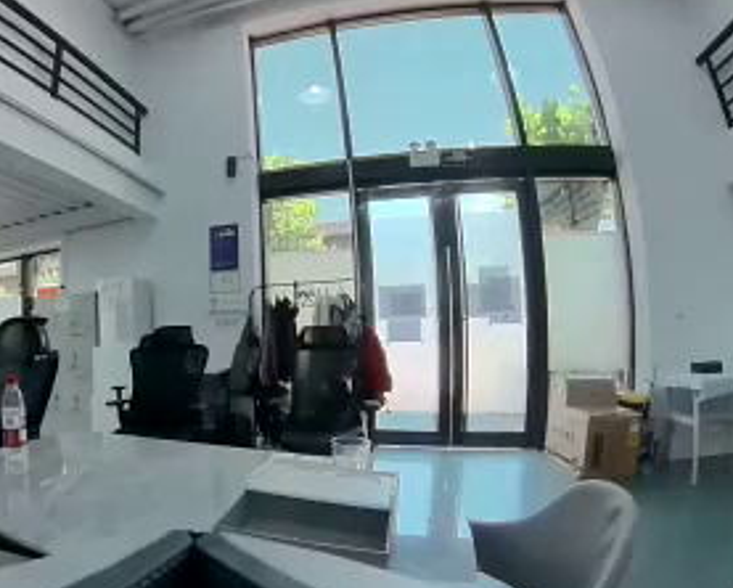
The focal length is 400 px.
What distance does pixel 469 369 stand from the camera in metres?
3.793

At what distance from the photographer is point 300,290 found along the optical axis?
3.607m

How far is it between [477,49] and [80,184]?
4.096 m

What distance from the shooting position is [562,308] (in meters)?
3.808

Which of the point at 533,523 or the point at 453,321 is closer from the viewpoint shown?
the point at 533,523

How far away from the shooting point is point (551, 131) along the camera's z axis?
13.040 ft

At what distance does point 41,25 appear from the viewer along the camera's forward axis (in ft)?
7.362

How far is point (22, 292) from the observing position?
377.7cm

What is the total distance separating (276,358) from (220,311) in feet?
2.522

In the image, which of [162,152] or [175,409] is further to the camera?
[162,152]

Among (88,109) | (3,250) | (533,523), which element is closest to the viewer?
(533,523)

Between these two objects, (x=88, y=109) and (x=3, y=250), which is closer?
(x=88, y=109)

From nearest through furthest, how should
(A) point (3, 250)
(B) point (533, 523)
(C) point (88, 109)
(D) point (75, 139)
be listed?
(B) point (533, 523) → (D) point (75, 139) → (C) point (88, 109) → (A) point (3, 250)

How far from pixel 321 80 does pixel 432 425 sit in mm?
3591

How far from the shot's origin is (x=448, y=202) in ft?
13.023

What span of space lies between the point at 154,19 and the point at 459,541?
5.128 meters

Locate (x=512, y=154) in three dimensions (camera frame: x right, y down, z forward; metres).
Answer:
(1.411, -1.290, 3.945)

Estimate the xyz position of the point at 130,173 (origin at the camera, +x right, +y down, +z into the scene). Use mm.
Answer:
(-2073, -1189, 3205)

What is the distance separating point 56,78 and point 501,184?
4032 millimetres

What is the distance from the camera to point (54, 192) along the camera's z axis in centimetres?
312.8

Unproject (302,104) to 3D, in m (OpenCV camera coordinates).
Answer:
(-0.560, -1.991, 4.086)

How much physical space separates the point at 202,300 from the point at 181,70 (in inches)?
103.96

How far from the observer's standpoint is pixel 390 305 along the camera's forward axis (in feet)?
12.680
